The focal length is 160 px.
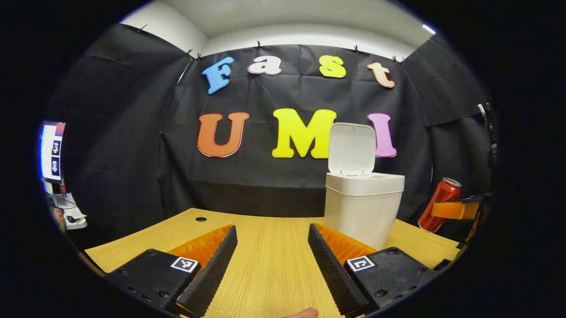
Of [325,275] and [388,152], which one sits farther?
[388,152]

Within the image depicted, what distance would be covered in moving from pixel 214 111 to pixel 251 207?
628 millimetres

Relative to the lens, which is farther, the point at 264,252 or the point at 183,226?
the point at 183,226

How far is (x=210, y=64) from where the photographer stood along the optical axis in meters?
0.81

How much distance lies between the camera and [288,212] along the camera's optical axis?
0.69m

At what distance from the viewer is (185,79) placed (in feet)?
2.48

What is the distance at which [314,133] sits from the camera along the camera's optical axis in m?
0.76

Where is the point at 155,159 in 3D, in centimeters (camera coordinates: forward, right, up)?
(63.4, -70.4, 0.3)

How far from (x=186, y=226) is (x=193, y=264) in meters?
0.56

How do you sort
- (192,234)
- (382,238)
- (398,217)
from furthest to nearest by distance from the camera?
(398,217)
(192,234)
(382,238)

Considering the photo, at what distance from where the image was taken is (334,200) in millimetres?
376

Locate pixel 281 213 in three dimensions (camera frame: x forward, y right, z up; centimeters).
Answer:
(69.4, -0.5, -29.4)

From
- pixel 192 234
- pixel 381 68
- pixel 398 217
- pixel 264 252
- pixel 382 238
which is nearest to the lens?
pixel 382 238

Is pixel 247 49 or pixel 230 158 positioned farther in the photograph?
pixel 247 49

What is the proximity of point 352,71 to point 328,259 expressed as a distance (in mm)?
1175

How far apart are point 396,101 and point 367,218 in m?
0.95

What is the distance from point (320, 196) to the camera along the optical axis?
2.308 ft

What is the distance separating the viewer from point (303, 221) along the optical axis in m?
0.65

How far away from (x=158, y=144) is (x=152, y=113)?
8.44 inches

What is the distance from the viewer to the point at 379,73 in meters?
0.80

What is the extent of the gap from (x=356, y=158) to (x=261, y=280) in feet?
1.61

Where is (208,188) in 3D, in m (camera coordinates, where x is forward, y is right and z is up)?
(0.696, -0.375, -0.167)

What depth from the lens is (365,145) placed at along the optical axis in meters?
0.49
